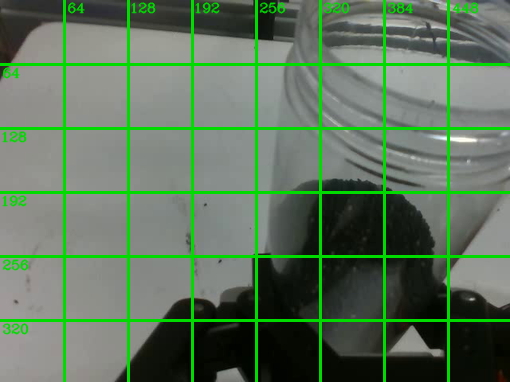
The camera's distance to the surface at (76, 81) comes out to 0.491 meters.
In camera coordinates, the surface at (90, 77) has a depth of 0.497 meters.
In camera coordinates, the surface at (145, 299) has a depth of 0.352 meters.
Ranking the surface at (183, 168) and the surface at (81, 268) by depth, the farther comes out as the surface at (183, 168).
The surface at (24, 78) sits 0.488 meters from the camera.
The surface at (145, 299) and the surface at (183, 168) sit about 0.127 meters from each other.
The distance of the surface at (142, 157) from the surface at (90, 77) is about 0.125 meters.
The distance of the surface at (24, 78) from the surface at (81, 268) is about 0.234 meters.
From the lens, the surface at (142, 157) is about 0.436 meters away.
